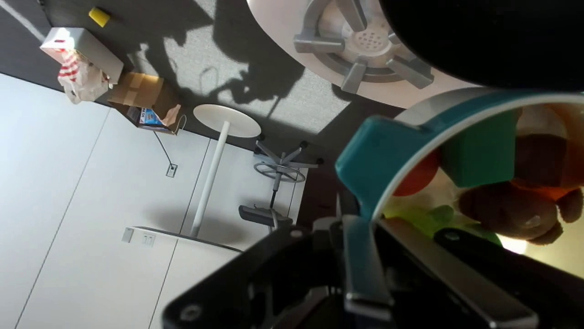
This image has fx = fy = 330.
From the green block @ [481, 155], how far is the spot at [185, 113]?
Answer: Roughly 297.1 centimetres.
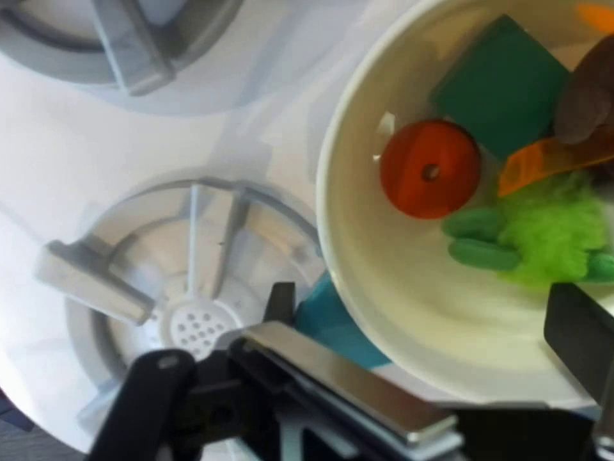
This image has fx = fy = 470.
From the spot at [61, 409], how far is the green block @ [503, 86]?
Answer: Roughly 25.2 centimetres.
